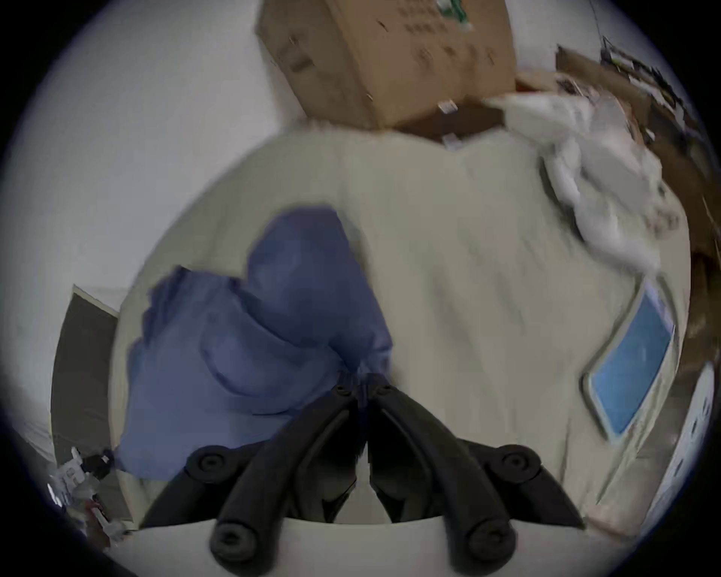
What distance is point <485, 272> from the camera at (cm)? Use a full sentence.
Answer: Measured from the camera, point <485, 272> is 14.6 centimeters away.
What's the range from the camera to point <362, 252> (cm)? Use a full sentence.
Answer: Looking through the camera, point <362, 252> is about 18.9 centimeters away.
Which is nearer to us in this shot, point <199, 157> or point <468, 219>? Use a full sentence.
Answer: Between point <468, 219> and point <199, 157>, the nearer to the camera turns out to be point <468, 219>.
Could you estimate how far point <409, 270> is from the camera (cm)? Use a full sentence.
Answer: The scene depth at point <409, 270> is 16.5 centimeters.
